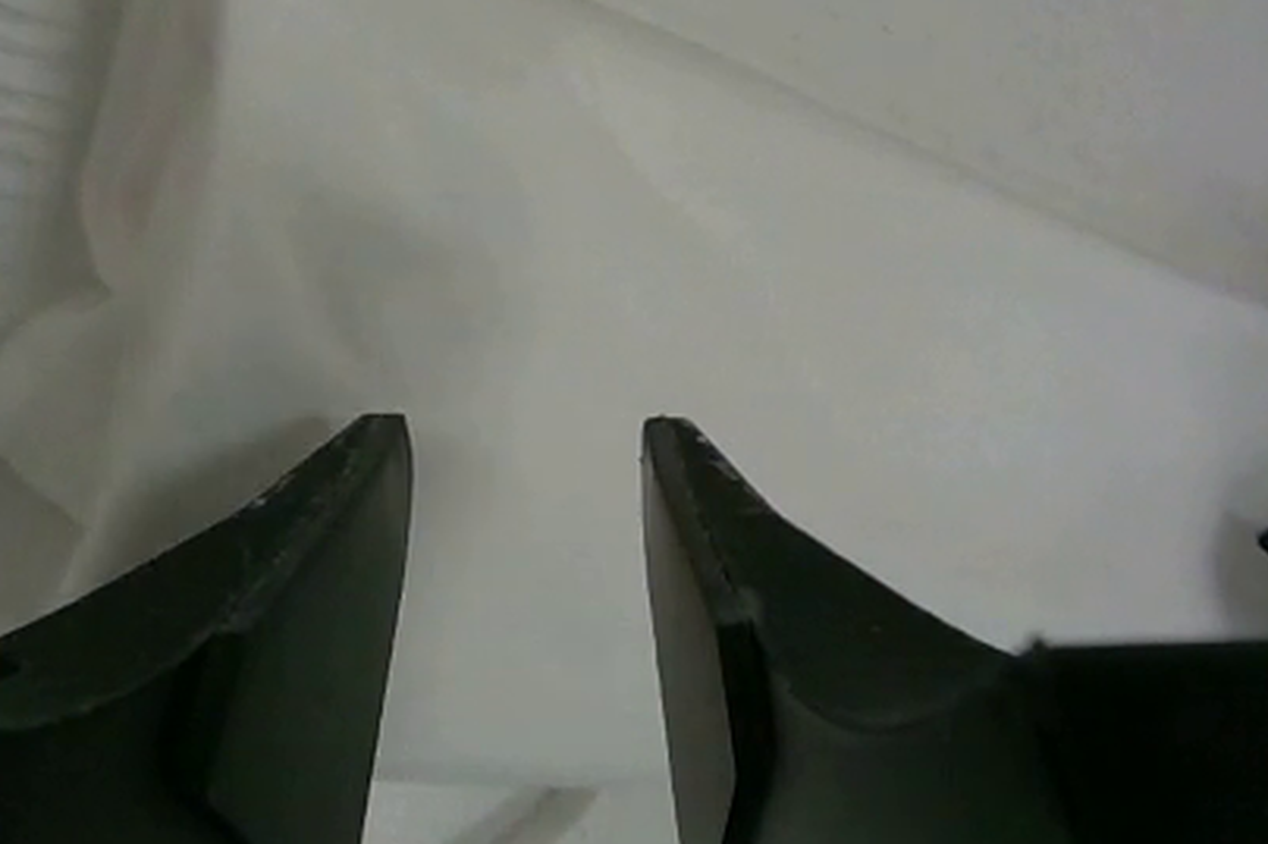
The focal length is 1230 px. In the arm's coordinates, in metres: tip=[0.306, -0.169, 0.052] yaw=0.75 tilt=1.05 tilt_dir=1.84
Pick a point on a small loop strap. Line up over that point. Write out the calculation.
Small loop strap: pixel (472, 839)
Where the gripper would land: (359, 421)
Gap right in the picture: about 0.021 m
Gap up in the picture: about -0.069 m
Picture right, in the arm's axes = (cos(yaw), sin(yaw)) = (cos(0.75), sin(0.75)) = (0.732, 0.682)
Picture up, in the arm's axes = (-sin(yaw), cos(yaw)) = (-0.682, 0.732)
Move = gap right * picture right + gap up * picture up = 0.021 * (0.732, 0.682) + (-0.069) * (-0.682, 0.732) = (0.062, -0.036) m
Goal = tip + move = (0.306, -0.169) + (0.062, -0.036) = (0.368, -0.205) m
Length of the move = sqrt(0.062^2 + (-0.036)^2) = 0.072 m
Lined up before moving (within 0.02 m)? 0.072 >= 0.02, so no
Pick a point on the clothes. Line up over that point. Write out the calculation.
Clothes: pixel (770, 327)
Where the gripper would land: (359, 421)
Gap right in the picture: about 0.074 m
Gap up in the picture: about 0.013 m
Picture right, in the arm's axes = (cos(yaw), sin(yaw)) = (cos(0.75), sin(0.75)) = (0.732, 0.682)
Picture up, in the arm's axes = (-sin(yaw), cos(yaw)) = (-0.682, 0.732)
Move = gap right * picture right + gap up * picture up = 0.074 * (0.732, 0.682) + 0.013 * (-0.682, 0.732) = (0.045, 0.060) m
Goal = tip + move = (0.306, -0.169) + (0.045, 0.060) = (0.351, -0.109) m
Length of the move = sqrt(0.045^2 + 0.060^2) = 0.075 m
Lined up before moving (within 0.02 m)? 0.075 >= 0.02, so no
